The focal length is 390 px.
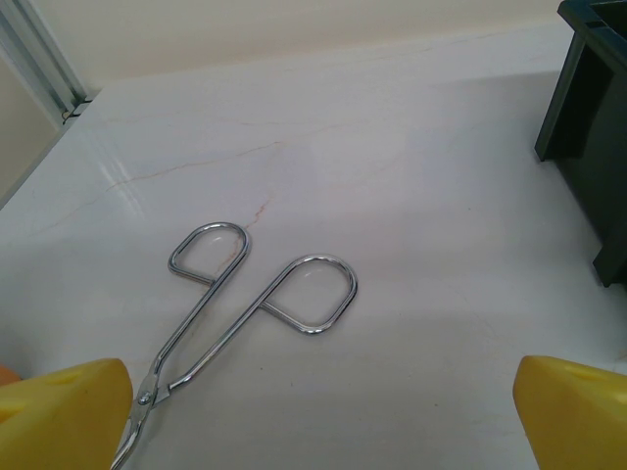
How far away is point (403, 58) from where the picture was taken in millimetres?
355

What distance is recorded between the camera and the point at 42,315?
211 mm

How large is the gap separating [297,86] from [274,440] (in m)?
0.290

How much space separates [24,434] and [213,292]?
0.136 metres

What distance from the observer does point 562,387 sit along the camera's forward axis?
76mm

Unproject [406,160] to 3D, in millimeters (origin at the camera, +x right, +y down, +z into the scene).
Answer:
(61, -49, 255)

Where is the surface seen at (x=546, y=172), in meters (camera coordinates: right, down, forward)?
(0.138, -0.037, 0.227)

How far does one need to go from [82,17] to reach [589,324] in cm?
49.3

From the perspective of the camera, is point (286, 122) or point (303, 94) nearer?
point (286, 122)

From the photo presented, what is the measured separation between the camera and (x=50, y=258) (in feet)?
0.794

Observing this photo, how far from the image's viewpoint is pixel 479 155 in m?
0.248

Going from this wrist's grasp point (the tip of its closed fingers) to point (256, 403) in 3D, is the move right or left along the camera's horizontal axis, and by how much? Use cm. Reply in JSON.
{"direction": "left", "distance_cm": 2.6}

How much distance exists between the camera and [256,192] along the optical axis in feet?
0.839

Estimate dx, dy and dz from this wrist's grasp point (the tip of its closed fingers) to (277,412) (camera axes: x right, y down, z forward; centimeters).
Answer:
(-1.7, 3.9, 6.5)

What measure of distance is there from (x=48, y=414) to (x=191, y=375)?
0.108 m

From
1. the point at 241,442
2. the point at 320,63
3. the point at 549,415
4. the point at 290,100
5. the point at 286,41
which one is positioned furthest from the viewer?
the point at 286,41

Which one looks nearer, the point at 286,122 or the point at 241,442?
the point at 241,442

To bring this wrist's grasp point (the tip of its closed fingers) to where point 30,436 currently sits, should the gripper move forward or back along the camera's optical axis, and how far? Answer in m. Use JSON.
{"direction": "back", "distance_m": 0.029}

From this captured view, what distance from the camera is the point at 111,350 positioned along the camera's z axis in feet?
0.621

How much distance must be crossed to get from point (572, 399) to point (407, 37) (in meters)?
0.391

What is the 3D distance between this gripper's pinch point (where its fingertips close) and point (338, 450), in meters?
0.071

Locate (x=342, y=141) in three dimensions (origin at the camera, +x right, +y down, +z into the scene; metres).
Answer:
(0.021, -0.068, 0.280)

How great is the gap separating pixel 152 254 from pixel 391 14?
325mm

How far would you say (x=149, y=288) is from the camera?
21.3cm

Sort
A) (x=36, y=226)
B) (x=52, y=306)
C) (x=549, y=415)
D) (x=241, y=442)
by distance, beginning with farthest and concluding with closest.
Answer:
(x=36, y=226) → (x=52, y=306) → (x=241, y=442) → (x=549, y=415)

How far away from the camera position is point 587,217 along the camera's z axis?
20.1 cm

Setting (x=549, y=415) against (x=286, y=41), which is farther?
(x=286, y=41)
